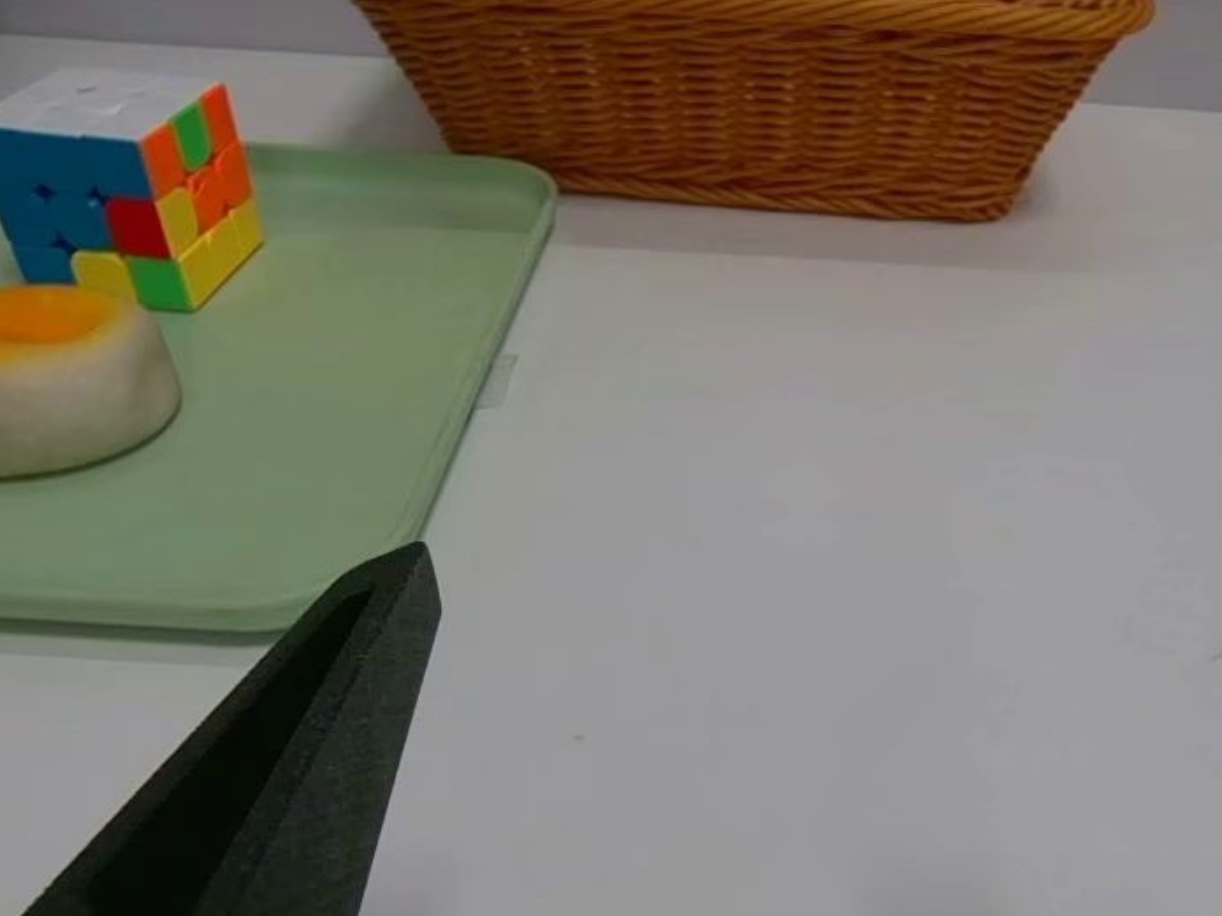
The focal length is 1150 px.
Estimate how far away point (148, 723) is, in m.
0.23
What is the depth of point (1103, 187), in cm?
48.3
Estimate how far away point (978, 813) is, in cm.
23.1
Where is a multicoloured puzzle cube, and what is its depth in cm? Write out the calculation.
Location: (108, 152)
Opposite edges: (2, 227), (243, 155)
Size in pixels = sqrt((243 - 2)^2 + (227 - 155)^2) = 252 px
Real size ≈ 7.4 cm
Depth = focal length * real size / size in pixels = 1150 * 7.4 / 252 = 33.8 cm
